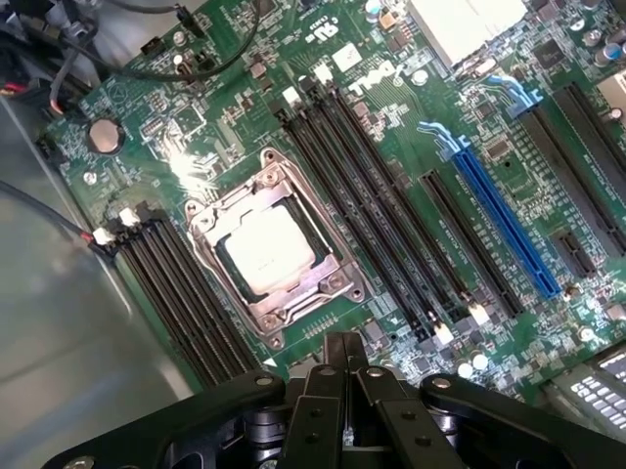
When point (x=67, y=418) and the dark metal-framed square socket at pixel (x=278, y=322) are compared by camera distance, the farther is the dark metal-framed square socket at pixel (x=278, y=322).
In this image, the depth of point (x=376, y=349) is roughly 22.0cm.
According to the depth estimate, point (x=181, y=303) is 23.2cm from the camera.
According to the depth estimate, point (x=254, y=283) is 22.0cm from the camera.
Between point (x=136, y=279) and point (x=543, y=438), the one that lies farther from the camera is point (x=136, y=279).
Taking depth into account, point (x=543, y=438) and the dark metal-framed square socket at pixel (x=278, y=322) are 15.7cm apart.
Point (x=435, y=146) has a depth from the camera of 21.0cm.
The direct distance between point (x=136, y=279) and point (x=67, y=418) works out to 9.1cm.
